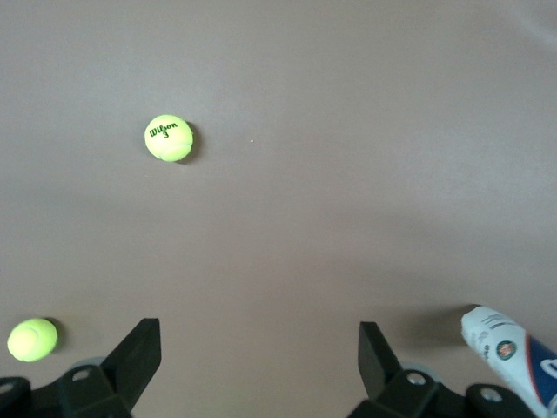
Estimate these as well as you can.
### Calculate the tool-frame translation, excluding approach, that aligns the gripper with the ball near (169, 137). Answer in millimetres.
The alignment correction needed for the ball near (169, 137) in the end effector's frame is 151 millimetres to the left and 142 millimetres up.

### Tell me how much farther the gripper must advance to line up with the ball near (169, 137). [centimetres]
33.2 centimetres.

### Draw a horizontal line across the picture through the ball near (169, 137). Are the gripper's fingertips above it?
No.

